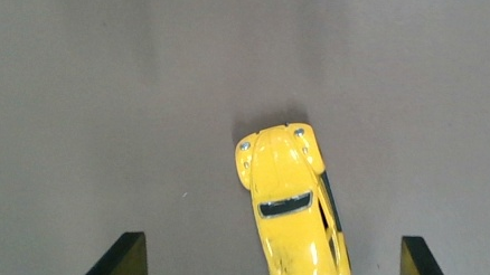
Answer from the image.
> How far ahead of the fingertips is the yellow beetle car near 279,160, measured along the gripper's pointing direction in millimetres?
67 millimeters
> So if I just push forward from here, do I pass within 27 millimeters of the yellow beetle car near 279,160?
Yes
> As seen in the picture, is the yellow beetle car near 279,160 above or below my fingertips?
Above
